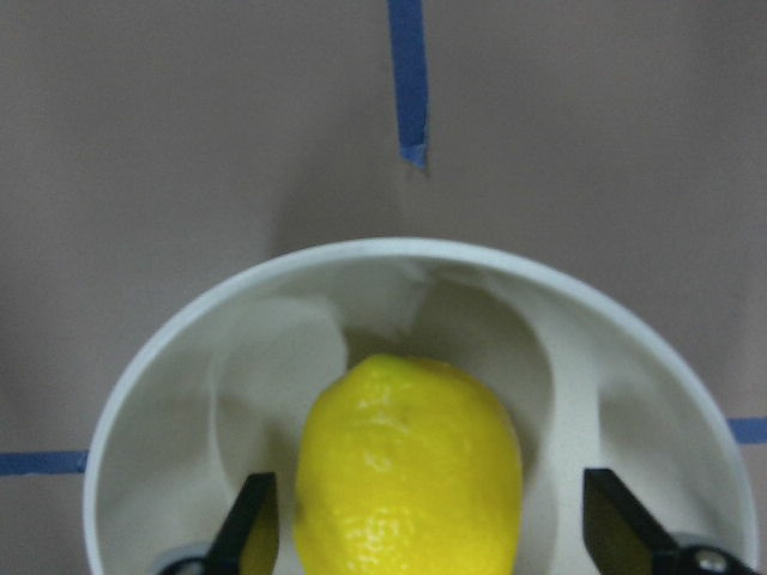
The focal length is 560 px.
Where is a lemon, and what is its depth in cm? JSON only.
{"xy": [409, 484], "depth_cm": 13.1}
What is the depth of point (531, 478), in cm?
19.5
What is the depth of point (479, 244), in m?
0.18
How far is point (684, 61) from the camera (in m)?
0.16
